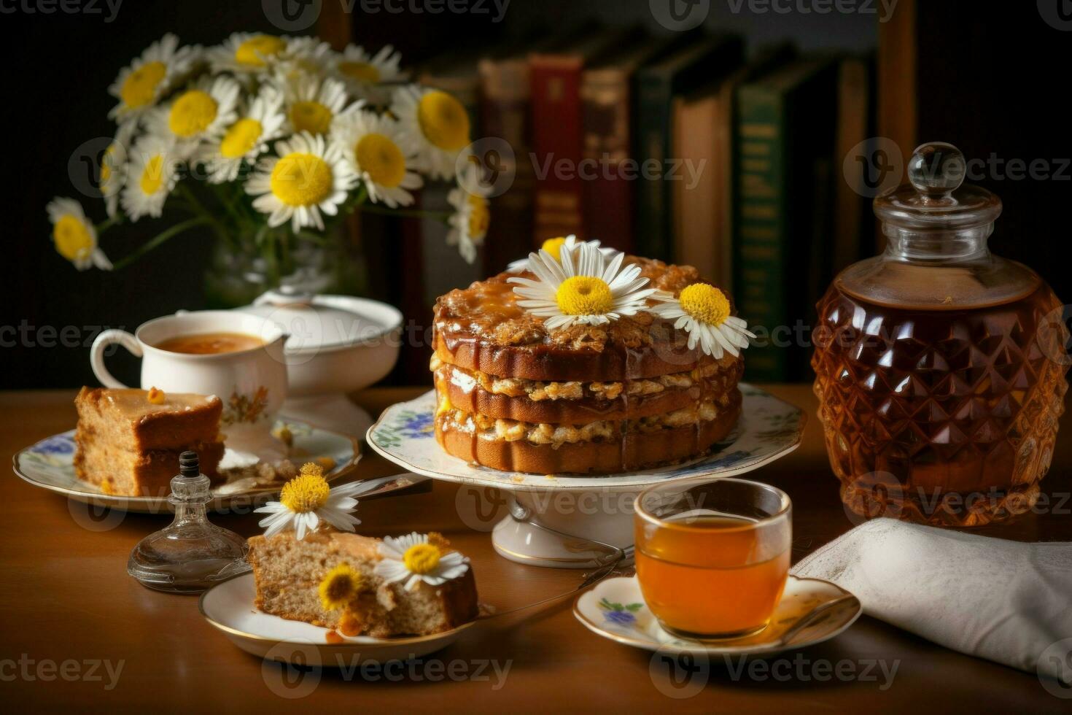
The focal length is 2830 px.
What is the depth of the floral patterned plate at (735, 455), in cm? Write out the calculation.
Edge pixels: (369, 445), (802, 433)
True size ≈ 25.2 cm
Apparent size = √((802 − 369)² + (445 − 433)²) = 433 px
Depth = focal length × true size ÷ apparent size = 2830 × 25.2 ÷ 433 = 164.7 cm
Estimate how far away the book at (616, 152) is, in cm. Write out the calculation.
Edge pixels: (646, 40), (610, 245)
True size ≈ 15.6 cm
Apparent size = √((646 − 610)² + (245 − 40)²) = 208 px
Depth = focal length × true size ÷ apparent size = 2830 × 15.6 ÷ 208 = 212.2 cm
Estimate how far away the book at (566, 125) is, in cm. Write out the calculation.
Edge pixels: (575, 39), (537, 240)
True size ≈ 15.4 cm
Apparent size = √((575 − 537)² + (240 − 39)²) = 205 px
Depth = focal length × true size ÷ apparent size = 2830 × 15.4 ÷ 205 = 212.6 cm
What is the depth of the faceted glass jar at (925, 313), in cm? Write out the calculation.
Edge pixels: (939, 141), (939, 525)
True size ≈ 21.8 cm
Apparent size = 525 − 141 = 384 px
Depth = focal length × true size ÷ apparent size = 2830 × 21.8 ÷ 384 = 160.7 cm
